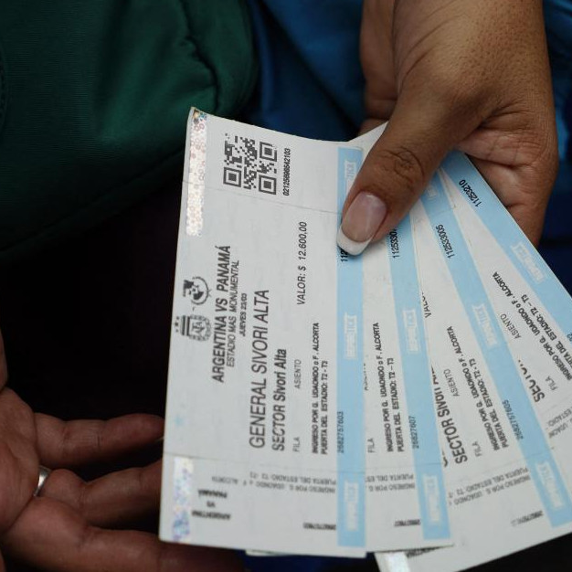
the paper ticket at 265,348, width
Round it. -> about 7 cm
Report the longest visible dimension of the paper ticket at 265,348. Round it. -> about 15 cm
